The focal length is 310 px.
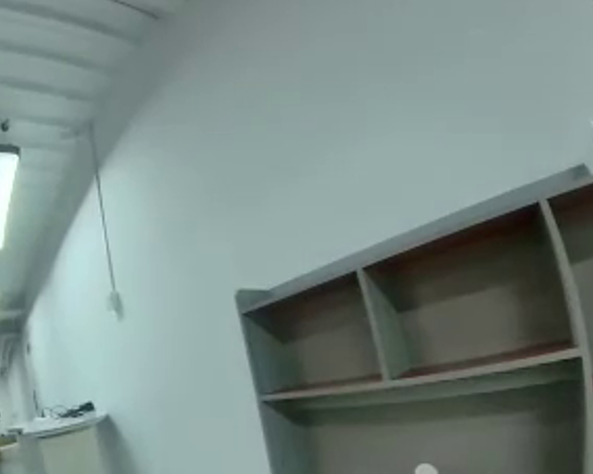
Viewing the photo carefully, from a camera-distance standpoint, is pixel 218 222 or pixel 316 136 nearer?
pixel 316 136

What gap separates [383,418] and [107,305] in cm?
151.5

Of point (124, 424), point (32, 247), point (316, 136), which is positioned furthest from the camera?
point (32, 247)

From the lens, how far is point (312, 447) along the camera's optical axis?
2.312ft

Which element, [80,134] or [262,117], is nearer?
[262,117]

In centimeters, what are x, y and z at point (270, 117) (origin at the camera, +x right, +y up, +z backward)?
(-6.5, 34.9, -97.0)

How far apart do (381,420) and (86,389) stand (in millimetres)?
2059

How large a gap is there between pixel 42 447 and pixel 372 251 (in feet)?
5.197

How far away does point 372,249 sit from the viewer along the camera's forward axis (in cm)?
73.6

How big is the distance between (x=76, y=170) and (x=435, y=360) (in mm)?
2450

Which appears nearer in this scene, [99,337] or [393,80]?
[393,80]

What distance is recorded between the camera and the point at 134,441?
1.250m

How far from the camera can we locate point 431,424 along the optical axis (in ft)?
1.894

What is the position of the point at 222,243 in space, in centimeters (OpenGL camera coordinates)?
(-23.5, -1.4, -103.1)

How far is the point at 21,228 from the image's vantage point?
7.895 ft

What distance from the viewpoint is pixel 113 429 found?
4.606ft

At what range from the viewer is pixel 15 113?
154.5 cm

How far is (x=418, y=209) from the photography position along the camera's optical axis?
0.696m

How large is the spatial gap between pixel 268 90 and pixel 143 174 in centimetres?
74.8

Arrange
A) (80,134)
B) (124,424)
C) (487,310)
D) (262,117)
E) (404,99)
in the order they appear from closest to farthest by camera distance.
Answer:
(487,310) < (404,99) < (262,117) < (124,424) < (80,134)

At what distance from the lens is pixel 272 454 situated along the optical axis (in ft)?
2.055

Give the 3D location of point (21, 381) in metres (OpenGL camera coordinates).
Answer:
(-3.444, -1.617, -2.720)

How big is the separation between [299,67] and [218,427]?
1150mm
